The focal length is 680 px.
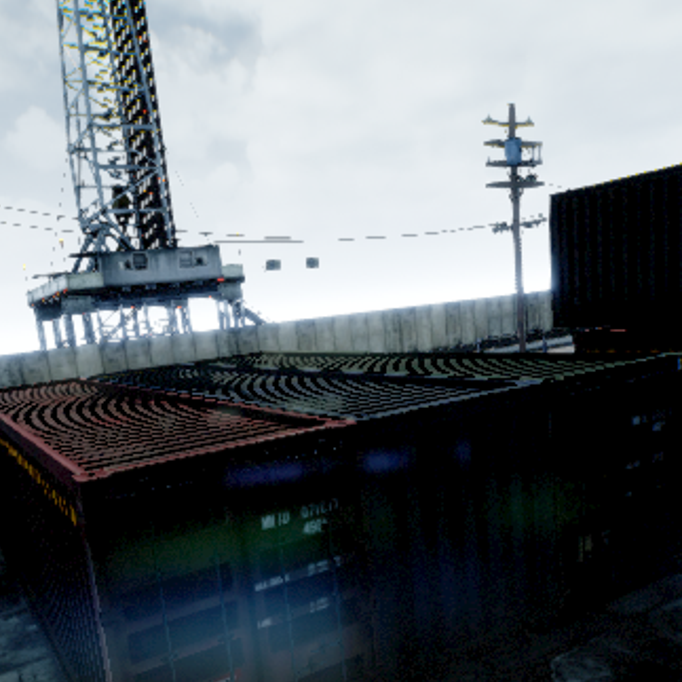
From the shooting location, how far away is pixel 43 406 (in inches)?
452

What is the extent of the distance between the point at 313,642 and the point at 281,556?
982 mm

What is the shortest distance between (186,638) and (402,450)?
2.71 metres

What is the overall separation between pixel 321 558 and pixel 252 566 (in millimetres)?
735

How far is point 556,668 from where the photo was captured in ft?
23.2

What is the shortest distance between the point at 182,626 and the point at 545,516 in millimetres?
4435

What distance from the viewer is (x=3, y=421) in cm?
916

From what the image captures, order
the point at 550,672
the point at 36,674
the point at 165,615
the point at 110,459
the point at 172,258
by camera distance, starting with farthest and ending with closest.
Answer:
the point at 172,258, the point at 36,674, the point at 550,672, the point at 110,459, the point at 165,615

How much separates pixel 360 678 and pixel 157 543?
2648mm

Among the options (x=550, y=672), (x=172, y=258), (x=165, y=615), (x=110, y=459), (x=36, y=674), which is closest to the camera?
(x=165, y=615)

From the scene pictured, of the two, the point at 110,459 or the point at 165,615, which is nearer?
the point at 165,615

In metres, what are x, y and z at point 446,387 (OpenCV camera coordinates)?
(1.34, 0.68, 8.95)

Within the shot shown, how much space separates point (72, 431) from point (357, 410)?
3.58 metres

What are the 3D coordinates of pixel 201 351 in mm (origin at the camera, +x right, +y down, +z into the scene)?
(-7397, 785, 35124)

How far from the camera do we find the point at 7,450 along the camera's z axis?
31.2 feet

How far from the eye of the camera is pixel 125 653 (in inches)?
200

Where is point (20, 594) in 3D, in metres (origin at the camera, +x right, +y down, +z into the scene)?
(-5.29, 4.18, 10.26)

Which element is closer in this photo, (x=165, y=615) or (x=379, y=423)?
(x=165, y=615)

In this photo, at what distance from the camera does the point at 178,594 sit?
211 inches

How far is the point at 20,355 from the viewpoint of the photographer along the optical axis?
30.2 meters

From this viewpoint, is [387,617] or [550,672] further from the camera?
[550,672]

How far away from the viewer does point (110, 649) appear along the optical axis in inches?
195

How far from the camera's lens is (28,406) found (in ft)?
38.4
